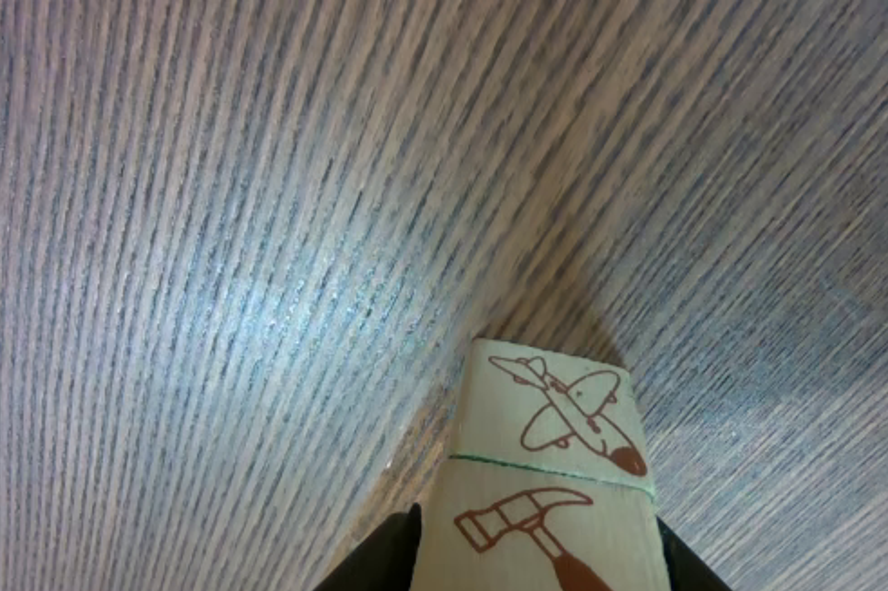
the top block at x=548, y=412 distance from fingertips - 0.02 m.
